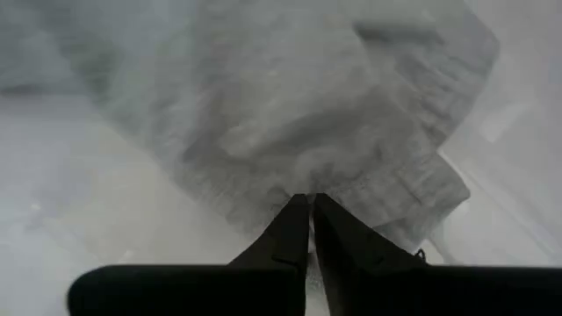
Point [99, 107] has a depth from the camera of 13 centimetres.
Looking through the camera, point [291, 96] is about 12 centimetres away.
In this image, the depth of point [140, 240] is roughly 13 centimetres.
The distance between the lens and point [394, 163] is 12 centimetres.
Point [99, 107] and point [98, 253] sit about 7 centimetres from each other.
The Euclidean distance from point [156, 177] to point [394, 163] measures 10 centimetres.
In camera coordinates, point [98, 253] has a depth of 13 centimetres.
